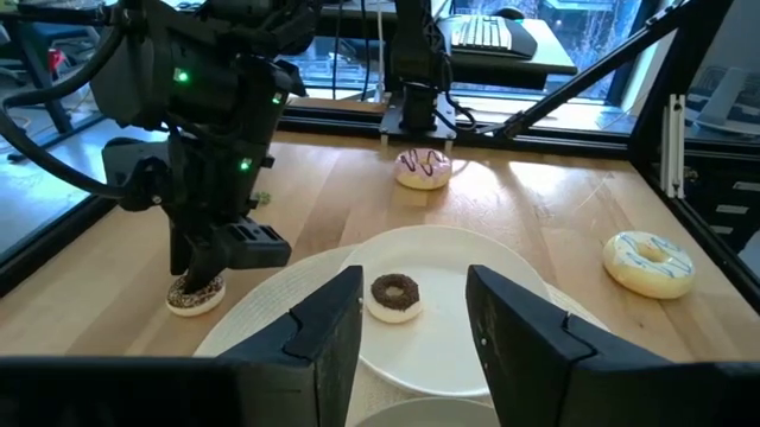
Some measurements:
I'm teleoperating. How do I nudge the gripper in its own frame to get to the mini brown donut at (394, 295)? 1 mm to the left / 126 mm down / 200 mm forward.
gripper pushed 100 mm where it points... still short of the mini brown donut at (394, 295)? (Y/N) Y.
